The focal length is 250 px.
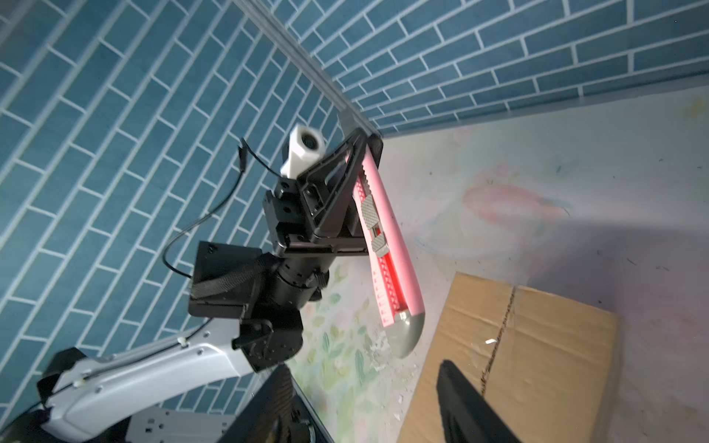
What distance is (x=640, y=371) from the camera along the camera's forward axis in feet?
0.90

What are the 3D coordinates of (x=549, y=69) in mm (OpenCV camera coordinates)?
(333, -271, 441)

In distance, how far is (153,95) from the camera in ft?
1.74

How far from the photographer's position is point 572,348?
19.3 cm

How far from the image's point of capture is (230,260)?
0.24m

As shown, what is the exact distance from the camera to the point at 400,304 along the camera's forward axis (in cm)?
15.4

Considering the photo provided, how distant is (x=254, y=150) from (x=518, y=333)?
68.3 centimetres

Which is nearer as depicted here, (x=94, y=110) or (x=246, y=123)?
(x=94, y=110)

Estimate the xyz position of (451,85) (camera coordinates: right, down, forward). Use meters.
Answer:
(0.207, -0.312, 0.565)

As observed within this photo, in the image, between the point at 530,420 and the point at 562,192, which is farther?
the point at 562,192

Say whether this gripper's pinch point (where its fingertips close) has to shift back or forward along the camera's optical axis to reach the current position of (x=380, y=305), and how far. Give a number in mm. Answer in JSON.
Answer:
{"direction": "forward", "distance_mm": 73}

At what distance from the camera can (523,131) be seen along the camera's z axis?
490 millimetres

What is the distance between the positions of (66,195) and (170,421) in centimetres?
45.3

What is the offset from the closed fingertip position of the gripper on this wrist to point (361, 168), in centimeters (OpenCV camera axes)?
(0.2, -9.7, 10.0)

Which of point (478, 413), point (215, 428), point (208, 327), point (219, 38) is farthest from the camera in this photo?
point (219, 38)

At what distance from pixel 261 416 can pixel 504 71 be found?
2.019 feet

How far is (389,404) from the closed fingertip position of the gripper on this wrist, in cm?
43.2

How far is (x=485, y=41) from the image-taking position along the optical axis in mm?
448

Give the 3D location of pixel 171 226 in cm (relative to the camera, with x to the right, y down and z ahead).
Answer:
(-44.4, -1.2, 58.5)

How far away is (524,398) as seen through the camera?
0.650ft

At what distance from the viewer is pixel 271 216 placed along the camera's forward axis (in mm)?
211

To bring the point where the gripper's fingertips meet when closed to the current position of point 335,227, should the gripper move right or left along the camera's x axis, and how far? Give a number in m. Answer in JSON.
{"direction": "left", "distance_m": 0.019}

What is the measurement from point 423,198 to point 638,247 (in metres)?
0.36

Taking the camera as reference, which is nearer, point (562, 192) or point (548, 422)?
point (548, 422)

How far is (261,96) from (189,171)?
0.26 m

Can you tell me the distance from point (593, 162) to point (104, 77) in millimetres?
884

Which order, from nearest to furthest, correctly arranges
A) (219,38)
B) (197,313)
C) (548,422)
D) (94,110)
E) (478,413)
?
(478,413) < (548,422) < (197,313) < (94,110) < (219,38)
